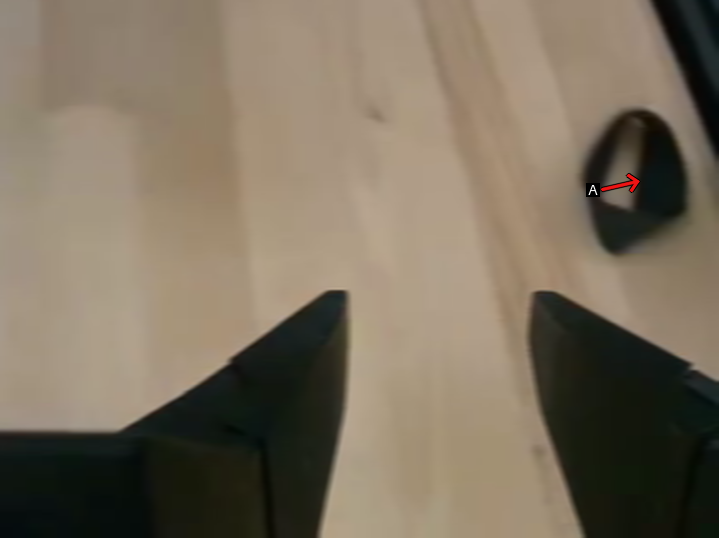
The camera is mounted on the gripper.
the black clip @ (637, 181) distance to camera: 23 cm
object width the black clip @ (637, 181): 4 cm
